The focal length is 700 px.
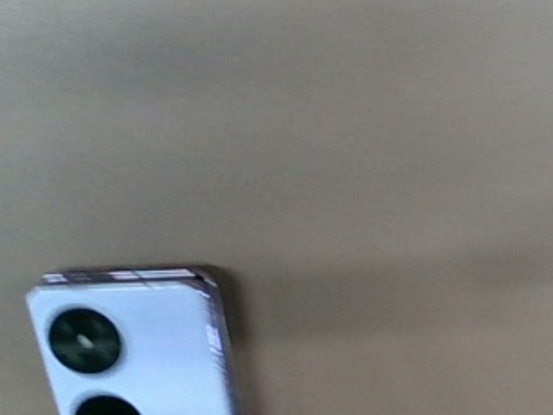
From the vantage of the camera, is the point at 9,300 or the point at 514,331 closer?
the point at 514,331

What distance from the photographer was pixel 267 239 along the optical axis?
268 mm

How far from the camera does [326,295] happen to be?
0.887ft

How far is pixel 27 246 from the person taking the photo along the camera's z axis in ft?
0.972

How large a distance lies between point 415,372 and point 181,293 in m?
0.096

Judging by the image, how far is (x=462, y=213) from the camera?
24.5 cm

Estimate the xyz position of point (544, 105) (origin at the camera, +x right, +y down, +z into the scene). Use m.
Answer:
(0.090, -0.034, 0.224)

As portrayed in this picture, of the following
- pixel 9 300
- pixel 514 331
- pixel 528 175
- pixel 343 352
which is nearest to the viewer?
pixel 528 175

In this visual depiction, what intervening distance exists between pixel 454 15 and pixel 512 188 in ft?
0.208

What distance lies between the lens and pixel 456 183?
0.792 feet

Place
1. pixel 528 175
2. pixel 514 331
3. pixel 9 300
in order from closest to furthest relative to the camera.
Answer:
pixel 528 175 < pixel 514 331 < pixel 9 300

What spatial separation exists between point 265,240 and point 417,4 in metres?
0.104

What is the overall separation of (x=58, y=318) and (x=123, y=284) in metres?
0.029

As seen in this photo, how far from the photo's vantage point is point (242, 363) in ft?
0.957

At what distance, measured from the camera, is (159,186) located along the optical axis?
0.892 ft

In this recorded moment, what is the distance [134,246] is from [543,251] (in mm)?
156

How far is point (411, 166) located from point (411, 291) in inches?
1.94

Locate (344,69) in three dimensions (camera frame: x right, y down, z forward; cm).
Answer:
(2.4, -4.7, 23.8)

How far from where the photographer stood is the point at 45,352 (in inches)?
11.45

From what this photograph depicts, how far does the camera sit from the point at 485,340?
0.260 meters

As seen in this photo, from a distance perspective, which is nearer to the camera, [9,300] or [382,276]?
[382,276]

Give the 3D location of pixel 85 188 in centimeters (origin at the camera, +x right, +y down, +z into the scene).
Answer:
(-7.1, -0.7, 28.0)

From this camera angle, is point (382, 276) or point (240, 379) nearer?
point (382, 276)
